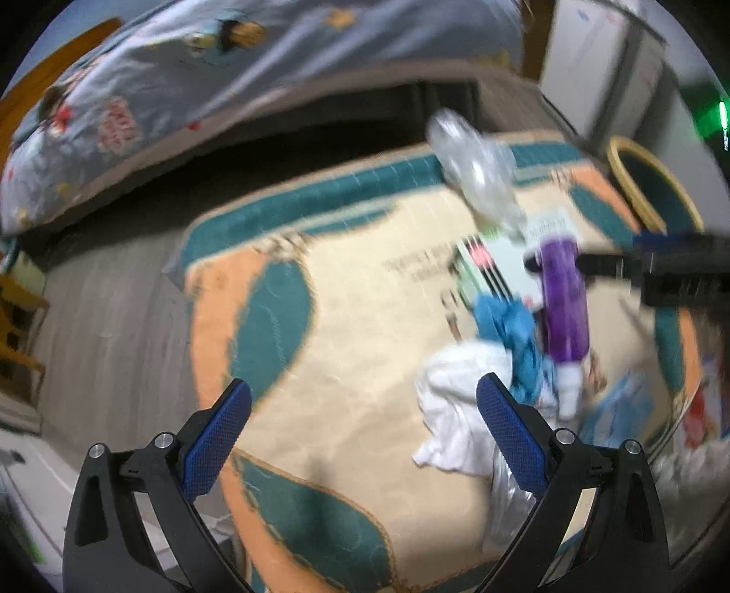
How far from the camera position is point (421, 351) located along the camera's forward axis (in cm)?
19.2

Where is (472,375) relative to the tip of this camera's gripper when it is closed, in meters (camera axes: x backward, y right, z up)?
(-0.025, 0.064, -0.010)

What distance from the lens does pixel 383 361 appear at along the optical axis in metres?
0.190

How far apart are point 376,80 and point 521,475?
47.0cm

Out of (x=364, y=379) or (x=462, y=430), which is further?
(x=364, y=379)

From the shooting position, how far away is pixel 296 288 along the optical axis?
0.715 feet

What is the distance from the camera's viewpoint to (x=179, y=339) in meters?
0.459

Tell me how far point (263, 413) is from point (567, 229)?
0.294m

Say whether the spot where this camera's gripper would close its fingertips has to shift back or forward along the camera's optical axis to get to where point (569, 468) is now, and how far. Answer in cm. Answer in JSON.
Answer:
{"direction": "back", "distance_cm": 8.2}

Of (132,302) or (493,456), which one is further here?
(132,302)

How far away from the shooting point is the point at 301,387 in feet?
0.605

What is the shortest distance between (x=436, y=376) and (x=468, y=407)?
3.0 centimetres

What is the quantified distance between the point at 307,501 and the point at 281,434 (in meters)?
0.051

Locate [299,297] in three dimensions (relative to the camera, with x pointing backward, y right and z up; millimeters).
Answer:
(-214, -52, 3)

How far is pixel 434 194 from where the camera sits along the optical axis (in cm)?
25.0

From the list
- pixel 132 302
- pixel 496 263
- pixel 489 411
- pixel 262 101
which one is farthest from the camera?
pixel 132 302

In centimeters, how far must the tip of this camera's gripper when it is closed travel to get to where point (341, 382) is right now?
6.1

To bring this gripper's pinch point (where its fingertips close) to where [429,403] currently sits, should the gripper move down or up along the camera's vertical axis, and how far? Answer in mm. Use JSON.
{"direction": "down", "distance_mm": 31}

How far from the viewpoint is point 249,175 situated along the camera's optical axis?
62.0cm

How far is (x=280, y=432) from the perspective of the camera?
17.1 centimetres

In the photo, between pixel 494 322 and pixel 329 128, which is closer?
pixel 494 322

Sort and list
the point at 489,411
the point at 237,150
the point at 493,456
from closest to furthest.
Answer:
the point at 489,411 < the point at 493,456 < the point at 237,150

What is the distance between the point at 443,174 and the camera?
252 mm

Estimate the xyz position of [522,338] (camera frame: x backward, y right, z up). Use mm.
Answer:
(-146, 92, -22)

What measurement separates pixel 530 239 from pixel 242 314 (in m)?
0.245

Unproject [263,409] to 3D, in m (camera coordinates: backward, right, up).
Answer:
(-0.178, -0.072, -0.076)

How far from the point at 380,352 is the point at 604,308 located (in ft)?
0.697
